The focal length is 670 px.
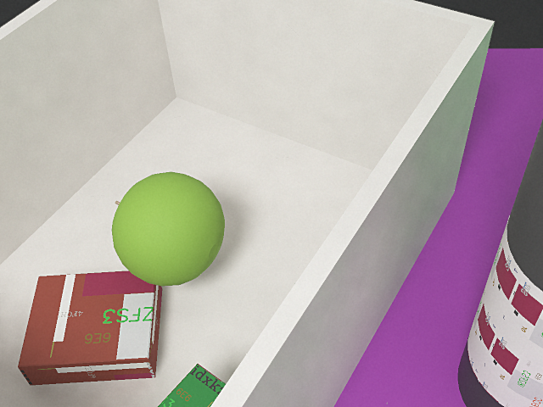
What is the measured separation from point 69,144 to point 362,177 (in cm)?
25.2

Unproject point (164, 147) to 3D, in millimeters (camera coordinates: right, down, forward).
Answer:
(-100, -52, 623)

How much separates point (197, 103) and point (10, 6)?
2175mm

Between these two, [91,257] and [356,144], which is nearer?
[91,257]

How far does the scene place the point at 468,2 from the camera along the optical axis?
2407 millimetres

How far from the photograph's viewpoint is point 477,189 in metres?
0.57

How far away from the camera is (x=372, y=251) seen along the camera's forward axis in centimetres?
38.0

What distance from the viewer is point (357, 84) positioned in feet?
1.75

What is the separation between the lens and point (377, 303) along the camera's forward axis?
44.9 cm

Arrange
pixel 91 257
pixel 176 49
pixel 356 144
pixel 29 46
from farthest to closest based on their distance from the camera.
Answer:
pixel 176 49 → pixel 356 144 → pixel 91 257 → pixel 29 46

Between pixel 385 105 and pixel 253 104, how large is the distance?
0.14 meters

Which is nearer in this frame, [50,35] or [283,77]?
[50,35]

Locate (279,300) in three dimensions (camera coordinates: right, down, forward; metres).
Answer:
(0.006, 0.074, 0.505)

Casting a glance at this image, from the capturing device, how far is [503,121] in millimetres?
631

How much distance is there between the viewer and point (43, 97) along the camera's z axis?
514 mm

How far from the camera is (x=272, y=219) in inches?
22.01

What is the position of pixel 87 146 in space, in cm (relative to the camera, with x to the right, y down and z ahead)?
(-16.0, -5.0, 58.0)

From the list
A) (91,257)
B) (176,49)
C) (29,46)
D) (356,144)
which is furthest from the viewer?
(176,49)

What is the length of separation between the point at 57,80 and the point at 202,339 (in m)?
0.23

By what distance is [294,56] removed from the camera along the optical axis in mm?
549

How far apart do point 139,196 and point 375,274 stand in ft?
0.53

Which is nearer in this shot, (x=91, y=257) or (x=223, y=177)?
(x=91, y=257)

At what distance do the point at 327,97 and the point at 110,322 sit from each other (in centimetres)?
25.4
